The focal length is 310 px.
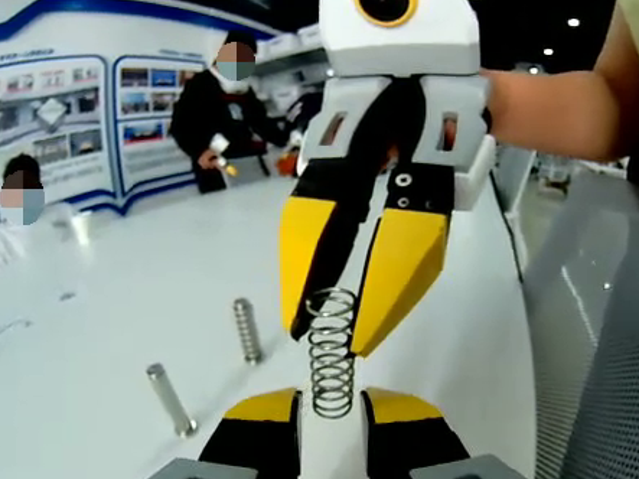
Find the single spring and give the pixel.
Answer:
[332,351]

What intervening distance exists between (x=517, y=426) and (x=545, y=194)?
4870 millimetres

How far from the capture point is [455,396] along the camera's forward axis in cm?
18.1

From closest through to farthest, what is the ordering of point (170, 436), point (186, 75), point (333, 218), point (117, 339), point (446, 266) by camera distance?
1. point (333, 218)
2. point (170, 436)
3. point (117, 339)
4. point (446, 266)
5. point (186, 75)

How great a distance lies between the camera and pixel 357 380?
0.695 feet

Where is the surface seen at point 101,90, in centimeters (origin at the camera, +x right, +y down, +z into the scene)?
(-156.9, -108.3, 159.4)

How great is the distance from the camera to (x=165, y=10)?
181.7 centimetres

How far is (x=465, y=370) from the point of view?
0.671ft

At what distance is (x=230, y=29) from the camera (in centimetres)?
249.2

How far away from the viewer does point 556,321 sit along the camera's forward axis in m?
0.22

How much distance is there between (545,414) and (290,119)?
2442 millimetres

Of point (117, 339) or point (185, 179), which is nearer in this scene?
point (117, 339)

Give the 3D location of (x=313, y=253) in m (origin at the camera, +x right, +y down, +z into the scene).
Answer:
(-0.002, 0.004, 0.098)

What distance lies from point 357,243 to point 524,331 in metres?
0.32

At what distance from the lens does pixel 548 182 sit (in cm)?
364.2

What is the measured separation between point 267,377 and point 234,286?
0.603ft

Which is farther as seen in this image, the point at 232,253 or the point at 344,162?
the point at 232,253

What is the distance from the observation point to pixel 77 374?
205 millimetres
